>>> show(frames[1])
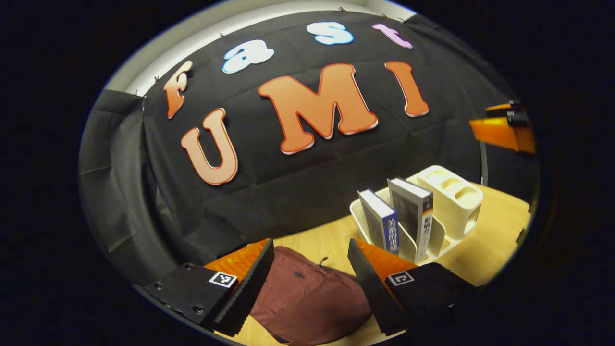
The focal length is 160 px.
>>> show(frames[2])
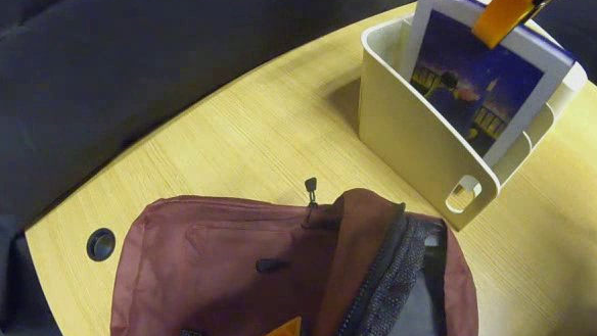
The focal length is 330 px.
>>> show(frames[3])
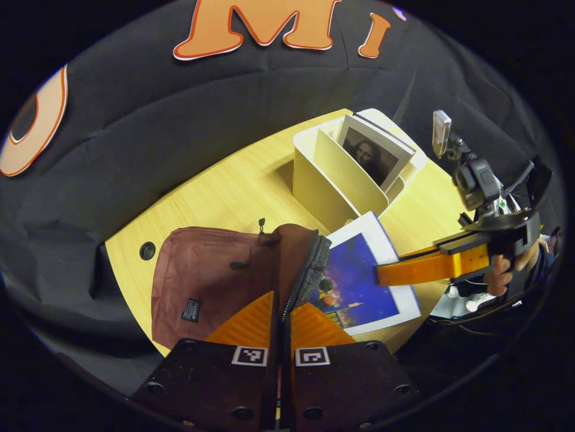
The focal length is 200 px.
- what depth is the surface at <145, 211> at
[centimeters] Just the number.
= 44
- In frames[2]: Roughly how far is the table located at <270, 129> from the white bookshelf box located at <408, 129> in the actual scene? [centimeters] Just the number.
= 22
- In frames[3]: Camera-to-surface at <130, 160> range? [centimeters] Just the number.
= 27
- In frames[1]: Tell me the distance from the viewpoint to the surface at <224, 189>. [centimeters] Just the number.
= 58
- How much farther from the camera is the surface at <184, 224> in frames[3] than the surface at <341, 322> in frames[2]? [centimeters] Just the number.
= 33
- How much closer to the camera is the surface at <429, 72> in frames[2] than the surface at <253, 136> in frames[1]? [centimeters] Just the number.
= 19
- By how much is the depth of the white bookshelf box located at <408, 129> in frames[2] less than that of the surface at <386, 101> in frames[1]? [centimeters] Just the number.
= 10
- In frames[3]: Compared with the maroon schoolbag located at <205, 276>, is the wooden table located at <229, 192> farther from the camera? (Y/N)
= Y.
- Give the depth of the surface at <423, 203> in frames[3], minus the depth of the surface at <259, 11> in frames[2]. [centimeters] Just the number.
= 10
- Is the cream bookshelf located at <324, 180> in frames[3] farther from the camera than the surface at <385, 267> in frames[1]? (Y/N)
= Y.
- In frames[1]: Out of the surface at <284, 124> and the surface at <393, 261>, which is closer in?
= surface at <393, 261>
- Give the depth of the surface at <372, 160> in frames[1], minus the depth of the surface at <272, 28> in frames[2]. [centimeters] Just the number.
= 10
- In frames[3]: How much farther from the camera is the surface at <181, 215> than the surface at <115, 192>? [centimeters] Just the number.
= 16
